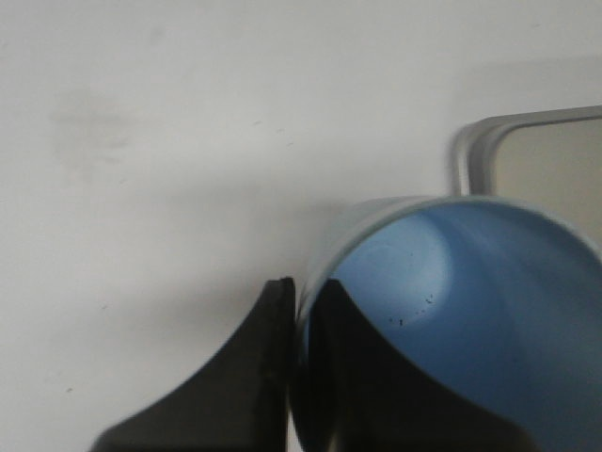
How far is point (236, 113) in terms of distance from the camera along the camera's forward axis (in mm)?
248

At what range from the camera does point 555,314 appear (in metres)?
0.143

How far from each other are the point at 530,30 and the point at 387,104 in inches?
3.94

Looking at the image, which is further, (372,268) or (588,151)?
(588,151)

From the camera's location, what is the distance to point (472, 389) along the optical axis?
0.153 m

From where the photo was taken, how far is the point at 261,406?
65 mm

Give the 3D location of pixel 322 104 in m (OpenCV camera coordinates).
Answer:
(0.011, -0.055, 0.255)

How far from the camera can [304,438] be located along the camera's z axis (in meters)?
0.100

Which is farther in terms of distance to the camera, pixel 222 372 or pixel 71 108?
pixel 71 108

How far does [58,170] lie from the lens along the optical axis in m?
0.232

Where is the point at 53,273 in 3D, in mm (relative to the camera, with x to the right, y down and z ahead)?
(-123, 34, 231)

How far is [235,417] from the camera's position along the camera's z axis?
62 mm

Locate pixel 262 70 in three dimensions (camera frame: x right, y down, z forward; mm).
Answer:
(-21, -73, 250)

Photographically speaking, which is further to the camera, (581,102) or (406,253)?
(581,102)

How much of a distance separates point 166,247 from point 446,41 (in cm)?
19.4

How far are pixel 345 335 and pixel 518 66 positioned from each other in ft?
0.800

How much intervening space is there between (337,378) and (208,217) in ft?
0.588

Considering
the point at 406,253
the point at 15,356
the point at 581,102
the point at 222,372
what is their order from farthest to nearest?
1. the point at 581,102
2. the point at 15,356
3. the point at 406,253
4. the point at 222,372

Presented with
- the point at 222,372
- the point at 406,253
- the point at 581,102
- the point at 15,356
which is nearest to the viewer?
the point at 222,372

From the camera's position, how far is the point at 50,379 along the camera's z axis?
22.9 centimetres

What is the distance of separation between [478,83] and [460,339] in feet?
0.535

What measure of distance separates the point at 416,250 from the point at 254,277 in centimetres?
9.4

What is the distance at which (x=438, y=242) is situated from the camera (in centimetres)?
18.7
